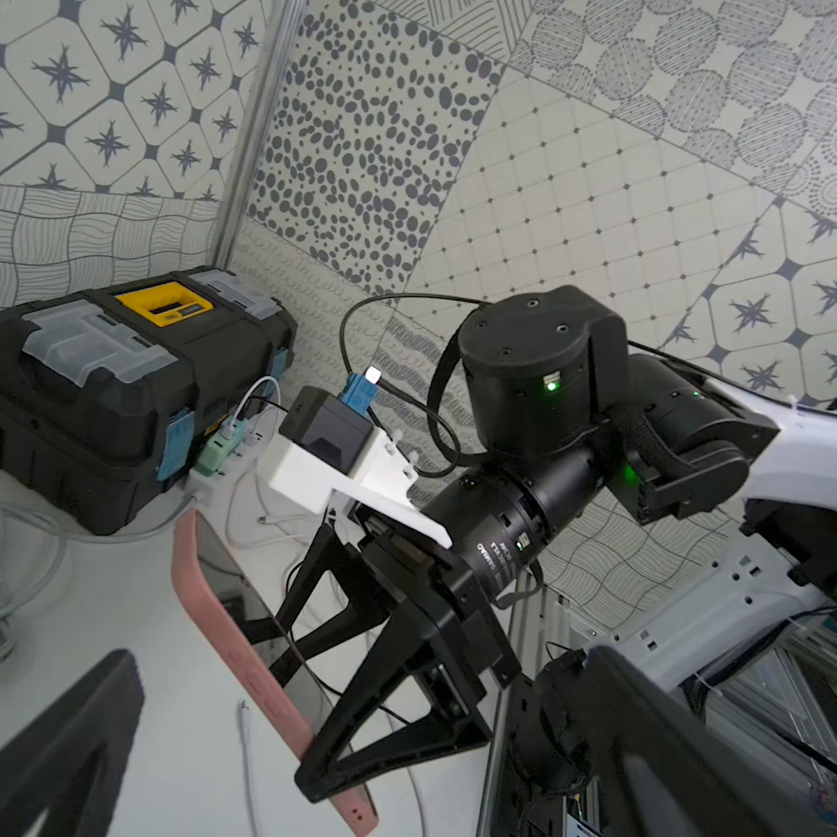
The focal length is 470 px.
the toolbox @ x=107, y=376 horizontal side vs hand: left
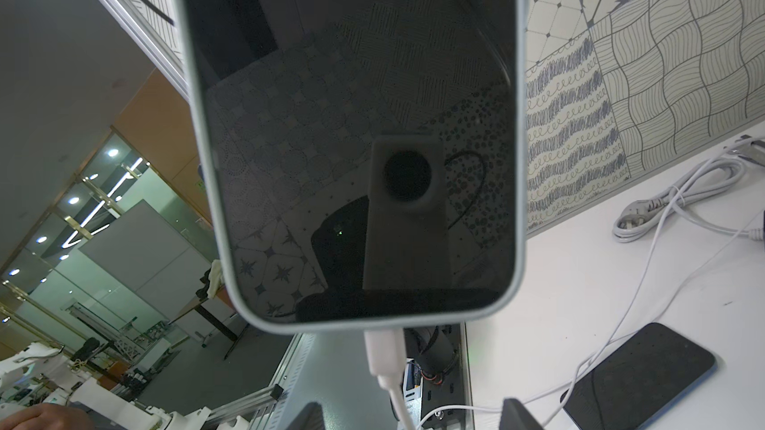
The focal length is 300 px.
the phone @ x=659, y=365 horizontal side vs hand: right
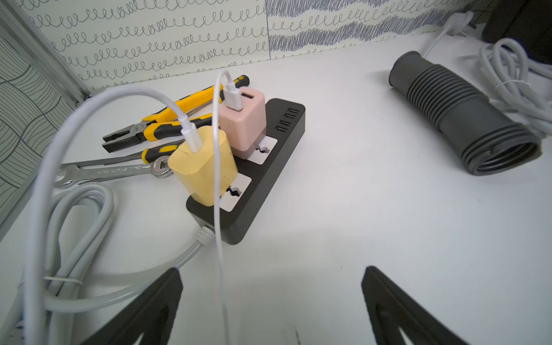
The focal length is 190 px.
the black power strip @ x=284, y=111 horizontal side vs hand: right
